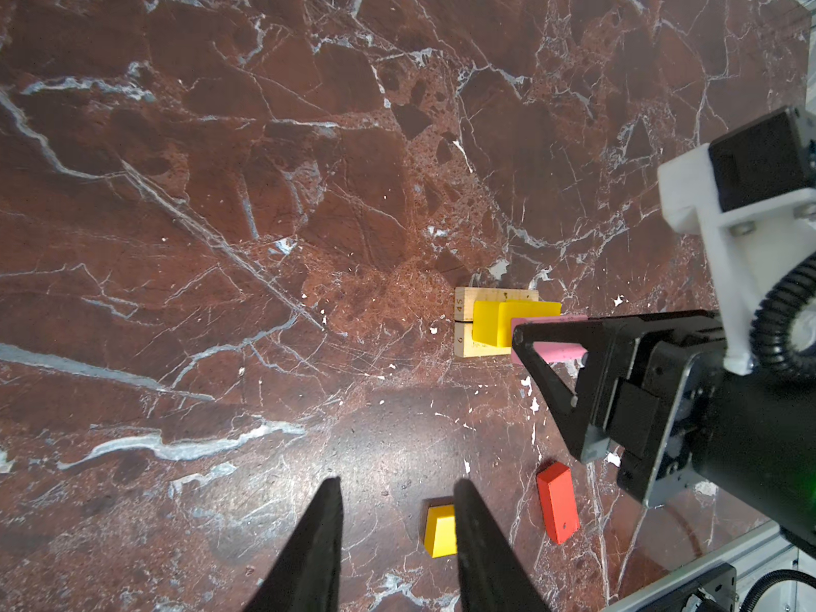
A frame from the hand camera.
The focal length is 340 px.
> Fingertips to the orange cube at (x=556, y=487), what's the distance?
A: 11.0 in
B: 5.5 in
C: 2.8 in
A
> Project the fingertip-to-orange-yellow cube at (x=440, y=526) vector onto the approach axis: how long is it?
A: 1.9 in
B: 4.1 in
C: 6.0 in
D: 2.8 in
B
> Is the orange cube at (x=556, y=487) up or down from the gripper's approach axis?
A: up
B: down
B
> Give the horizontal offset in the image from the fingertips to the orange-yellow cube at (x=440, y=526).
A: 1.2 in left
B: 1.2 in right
B
